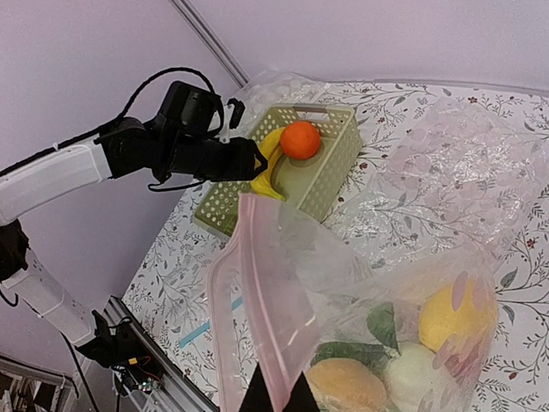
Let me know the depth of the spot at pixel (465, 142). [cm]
41.9 cm

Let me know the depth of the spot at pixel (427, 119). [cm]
48.1 cm

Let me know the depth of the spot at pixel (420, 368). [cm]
21.0 cm

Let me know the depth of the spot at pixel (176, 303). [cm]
56.5 cm

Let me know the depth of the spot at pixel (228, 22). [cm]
67.8 cm

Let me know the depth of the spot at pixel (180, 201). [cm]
74.4 cm

